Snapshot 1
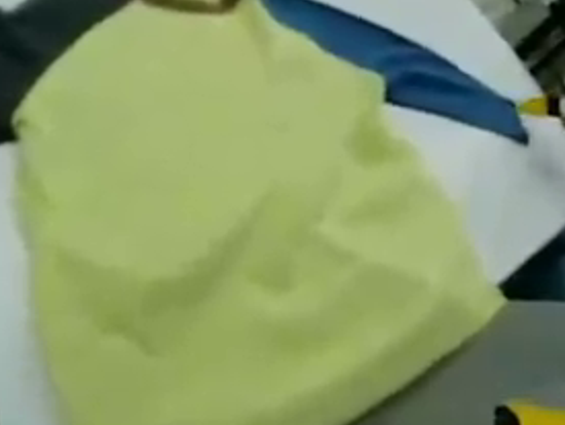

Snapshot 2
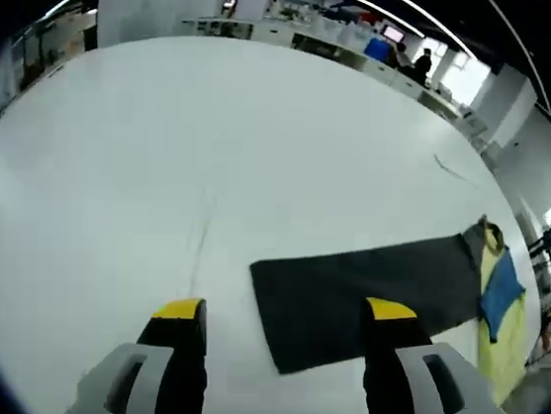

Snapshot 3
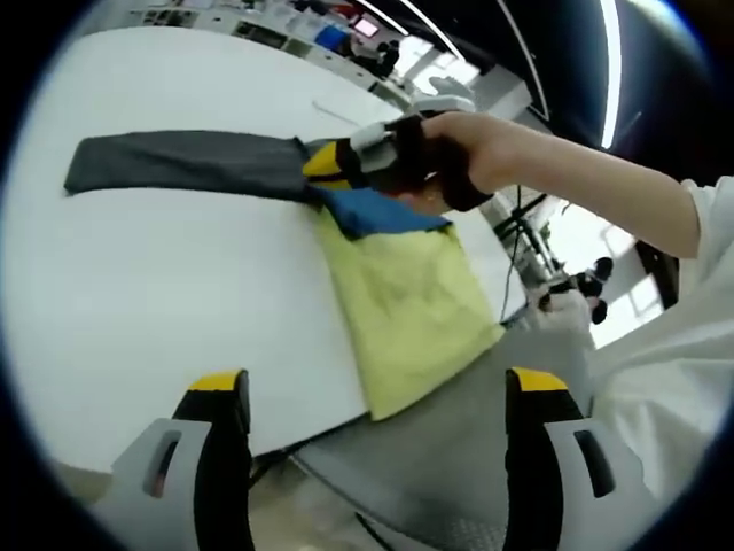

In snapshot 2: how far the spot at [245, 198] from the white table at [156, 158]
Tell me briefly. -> ~4.4 inches
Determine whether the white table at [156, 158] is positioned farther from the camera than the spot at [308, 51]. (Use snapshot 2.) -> no
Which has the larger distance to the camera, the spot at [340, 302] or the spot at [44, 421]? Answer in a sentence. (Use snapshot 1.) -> The spot at [340, 302] is further.
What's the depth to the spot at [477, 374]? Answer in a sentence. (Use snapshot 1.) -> That's 11.9 inches.
